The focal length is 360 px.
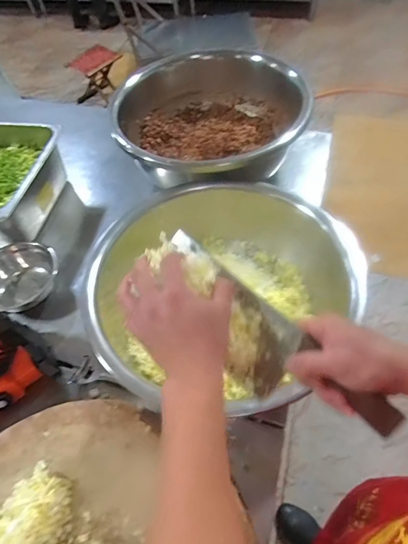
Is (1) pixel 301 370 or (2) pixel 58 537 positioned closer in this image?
(1) pixel 301 370

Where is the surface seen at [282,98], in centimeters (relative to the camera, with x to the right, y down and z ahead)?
(19.9, -44.0, 90.1)

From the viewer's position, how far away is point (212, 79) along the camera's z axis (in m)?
0.936

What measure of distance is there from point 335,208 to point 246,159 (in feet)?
4.328

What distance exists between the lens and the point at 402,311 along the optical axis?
1438 millimetres

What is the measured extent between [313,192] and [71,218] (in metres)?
0.642

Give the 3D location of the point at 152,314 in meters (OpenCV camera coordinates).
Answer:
(-0.052, 0.043, 0.359)

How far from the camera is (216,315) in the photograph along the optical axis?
14.14 inches

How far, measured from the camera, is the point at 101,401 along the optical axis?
0.532m

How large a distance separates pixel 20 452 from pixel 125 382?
7.44 inches

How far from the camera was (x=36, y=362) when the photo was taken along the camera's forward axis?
1.964 feet

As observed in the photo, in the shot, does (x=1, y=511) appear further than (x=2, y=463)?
No

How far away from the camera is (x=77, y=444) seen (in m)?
0.506

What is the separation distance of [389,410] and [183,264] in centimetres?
25.6

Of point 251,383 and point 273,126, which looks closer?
point 251,383

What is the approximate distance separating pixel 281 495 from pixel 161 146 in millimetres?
1152

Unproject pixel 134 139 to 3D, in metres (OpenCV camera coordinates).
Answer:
(-0.181, -0.343, 0.923)

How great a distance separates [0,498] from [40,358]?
20.1 cm

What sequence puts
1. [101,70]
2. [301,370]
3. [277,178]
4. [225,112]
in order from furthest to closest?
[101,70], [225,112], [277,178], [301,370]

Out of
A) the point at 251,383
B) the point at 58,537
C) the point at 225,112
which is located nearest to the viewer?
the point at 251,383

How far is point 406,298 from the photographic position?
1.446m

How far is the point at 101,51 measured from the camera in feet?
7.677

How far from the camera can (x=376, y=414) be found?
352 millimetres
